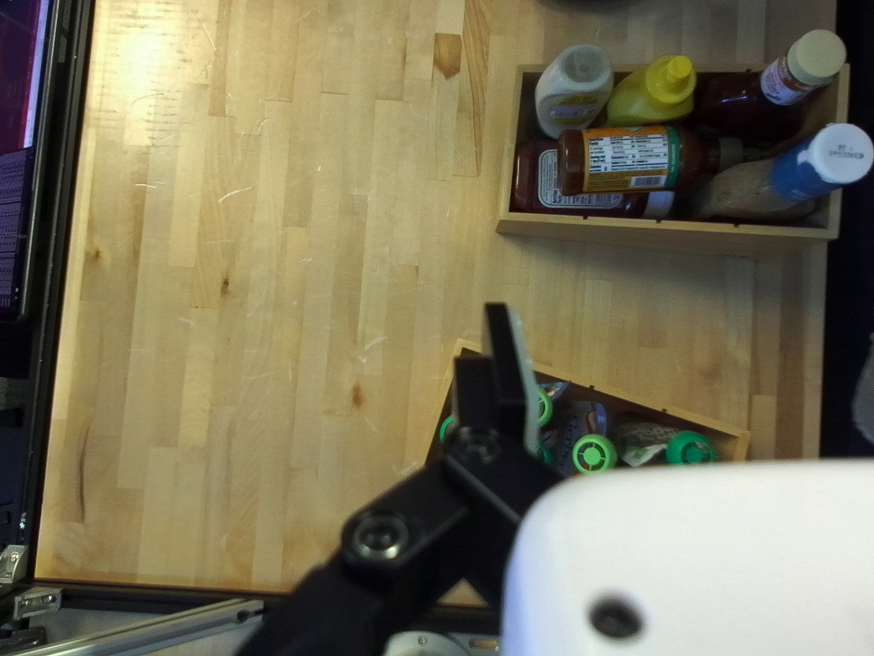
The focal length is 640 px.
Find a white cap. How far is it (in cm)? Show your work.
Pixel: (840, 153)
Endpoints: (816, 134), (865, 173)
Apparent size = √((865 - 816)² + (173 - 134)²) = 63 px
True size ≈ 4.3 cm
Depth = focal length × true size / apparent size = 640 × 4.3 / 63 = 43.7 cm
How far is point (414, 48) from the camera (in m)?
0.655
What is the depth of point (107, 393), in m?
0.637
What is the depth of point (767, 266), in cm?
63.9
